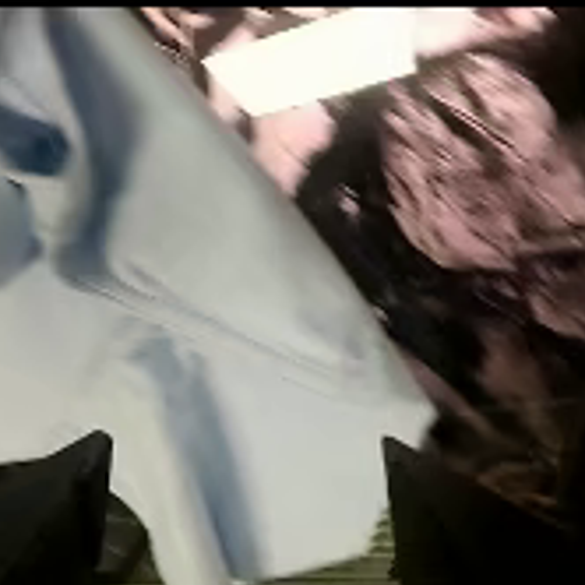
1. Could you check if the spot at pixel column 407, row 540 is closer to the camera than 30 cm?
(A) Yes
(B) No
A
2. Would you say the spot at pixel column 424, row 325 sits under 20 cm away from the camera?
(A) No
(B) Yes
A
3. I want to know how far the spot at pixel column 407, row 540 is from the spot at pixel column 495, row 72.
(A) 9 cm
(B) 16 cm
B
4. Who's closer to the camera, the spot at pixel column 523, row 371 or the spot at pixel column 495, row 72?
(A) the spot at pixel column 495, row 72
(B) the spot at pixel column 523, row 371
A
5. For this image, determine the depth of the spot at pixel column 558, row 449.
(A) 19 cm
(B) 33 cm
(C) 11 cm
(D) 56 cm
B
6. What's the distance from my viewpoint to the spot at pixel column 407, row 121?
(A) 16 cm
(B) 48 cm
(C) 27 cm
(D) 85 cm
C
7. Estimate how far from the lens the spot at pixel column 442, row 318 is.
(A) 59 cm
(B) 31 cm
B
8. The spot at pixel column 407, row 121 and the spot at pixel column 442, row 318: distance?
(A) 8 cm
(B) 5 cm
A
